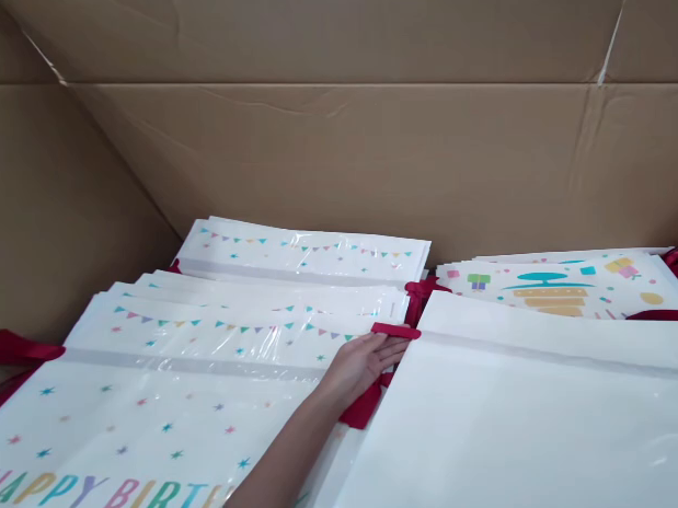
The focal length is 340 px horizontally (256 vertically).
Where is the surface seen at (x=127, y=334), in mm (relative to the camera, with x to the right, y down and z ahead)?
(-262, 144, 593)

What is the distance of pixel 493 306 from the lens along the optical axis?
474 millimetres

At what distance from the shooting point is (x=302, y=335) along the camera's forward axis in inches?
20.85

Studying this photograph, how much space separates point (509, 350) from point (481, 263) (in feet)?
0.89

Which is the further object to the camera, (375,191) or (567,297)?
(375,191)

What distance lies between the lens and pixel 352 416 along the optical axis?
1.385ft

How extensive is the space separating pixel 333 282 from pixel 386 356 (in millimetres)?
186

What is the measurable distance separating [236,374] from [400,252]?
311 millimetres

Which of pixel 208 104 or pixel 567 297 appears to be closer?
pixel 567 297

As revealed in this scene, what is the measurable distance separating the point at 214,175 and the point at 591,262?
2.284ft

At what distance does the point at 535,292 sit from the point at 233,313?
47.8cm

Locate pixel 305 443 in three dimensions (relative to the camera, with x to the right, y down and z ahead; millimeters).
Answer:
(-27, 243, 365)

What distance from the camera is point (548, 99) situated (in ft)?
1.35

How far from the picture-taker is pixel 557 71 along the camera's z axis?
0.38 meters

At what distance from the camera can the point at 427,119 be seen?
1.635 feet

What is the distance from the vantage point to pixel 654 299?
42.5 centimetres

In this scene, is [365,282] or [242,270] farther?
[242,270]

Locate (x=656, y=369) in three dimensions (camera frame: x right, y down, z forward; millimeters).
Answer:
(376, 194, 319)

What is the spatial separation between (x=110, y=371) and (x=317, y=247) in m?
0.33

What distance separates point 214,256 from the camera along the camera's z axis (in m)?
0.68

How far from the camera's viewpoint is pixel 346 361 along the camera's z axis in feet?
1.39
